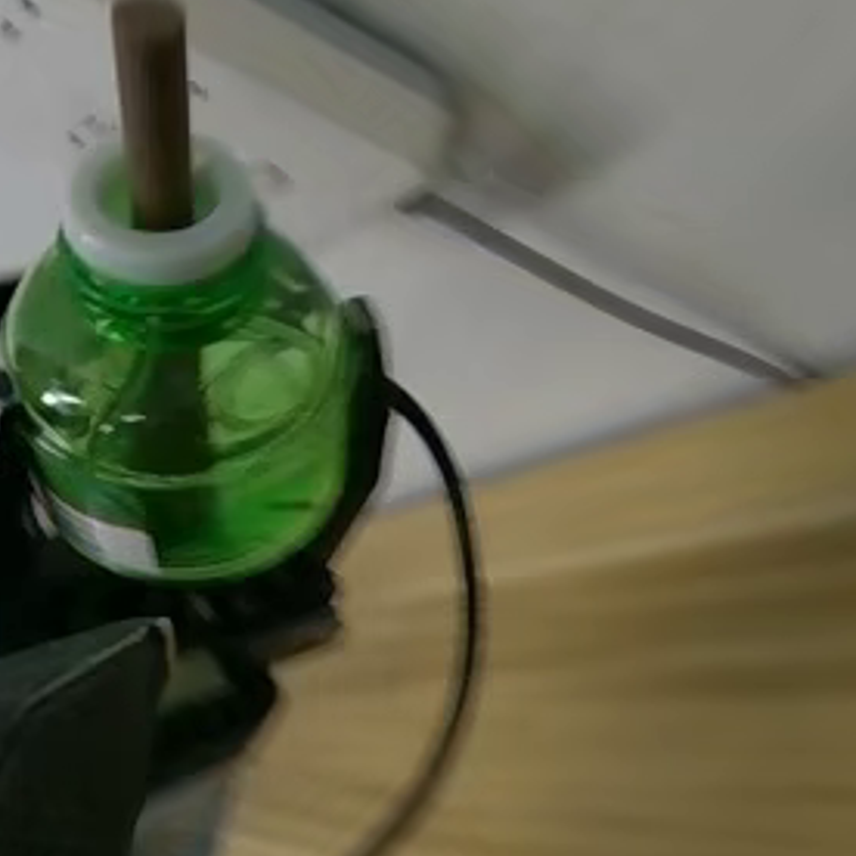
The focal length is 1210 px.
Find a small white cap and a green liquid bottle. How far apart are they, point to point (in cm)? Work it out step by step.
Small white cap: pixel (187, 255), depth ≈ 14.1 cm
Green liquid bottle: pixel (178, 364), depth ≈ 15.2 cm
Offset in the image plane ≈ 1.2 cm
Depth offset = 15.2 - 14.1 = 1.1 cm
Total distance = sqrt(offset in the image plane^2 + depth offset^2) = sqrt(1.2^2 + 1.1^2) = 1.6 cm
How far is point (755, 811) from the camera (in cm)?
38.0
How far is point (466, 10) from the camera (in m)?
0.325
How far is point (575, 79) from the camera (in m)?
0.346
